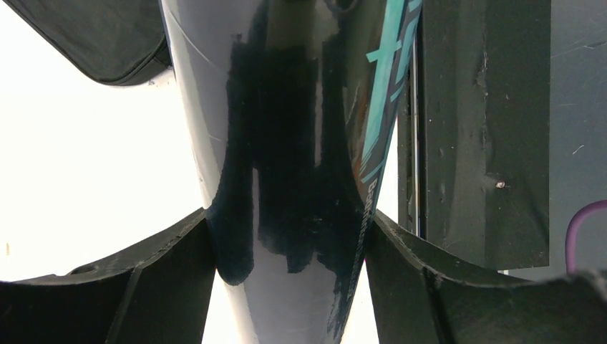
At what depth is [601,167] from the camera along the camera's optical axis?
0.323 metres

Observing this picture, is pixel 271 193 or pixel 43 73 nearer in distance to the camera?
pixel 271 193

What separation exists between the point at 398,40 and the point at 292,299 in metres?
0.095

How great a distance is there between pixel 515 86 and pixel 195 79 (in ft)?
1.118

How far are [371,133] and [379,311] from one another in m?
0.071

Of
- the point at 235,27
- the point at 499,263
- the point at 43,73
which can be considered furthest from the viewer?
the point at 499,263

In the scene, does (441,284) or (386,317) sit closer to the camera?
(441,284)

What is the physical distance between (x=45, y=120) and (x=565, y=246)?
51.4cm

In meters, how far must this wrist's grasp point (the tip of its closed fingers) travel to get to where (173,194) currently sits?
0.168

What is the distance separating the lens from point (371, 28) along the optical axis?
0.217ft

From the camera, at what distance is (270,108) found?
0.072m

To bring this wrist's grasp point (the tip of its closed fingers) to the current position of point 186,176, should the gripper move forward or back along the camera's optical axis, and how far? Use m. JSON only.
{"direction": "forward", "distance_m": 0.128}

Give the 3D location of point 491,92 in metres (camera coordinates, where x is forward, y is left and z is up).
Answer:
(0.304, -0.188, 0.083)

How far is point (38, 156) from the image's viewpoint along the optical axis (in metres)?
0.261

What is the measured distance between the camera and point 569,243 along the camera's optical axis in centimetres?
32.1

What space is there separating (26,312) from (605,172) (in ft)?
1.504

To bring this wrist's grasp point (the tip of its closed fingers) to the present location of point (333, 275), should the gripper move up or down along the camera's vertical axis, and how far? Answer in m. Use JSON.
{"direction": "down", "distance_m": 0.021}

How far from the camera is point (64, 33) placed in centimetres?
24.8

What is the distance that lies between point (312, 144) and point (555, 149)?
0.351 meters

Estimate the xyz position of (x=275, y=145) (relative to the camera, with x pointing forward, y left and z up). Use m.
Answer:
(0.078, 0.006, 0.008)

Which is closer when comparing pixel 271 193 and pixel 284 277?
pixel 271 193

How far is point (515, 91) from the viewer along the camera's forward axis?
30.7 centimetres

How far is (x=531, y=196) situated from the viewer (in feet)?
1.031

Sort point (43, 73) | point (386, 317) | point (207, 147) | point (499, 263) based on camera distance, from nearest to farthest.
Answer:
1. point (207, 147)
2. point (386, 317)
3. point (43, 73)
4. point (499, 263)

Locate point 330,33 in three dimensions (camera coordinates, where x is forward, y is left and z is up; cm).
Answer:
(6.4, -0.6, 3.0)

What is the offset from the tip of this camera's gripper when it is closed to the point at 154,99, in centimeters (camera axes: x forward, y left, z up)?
(12.1, 12.4, 8.4)

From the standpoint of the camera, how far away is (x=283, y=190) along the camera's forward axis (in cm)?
8.6
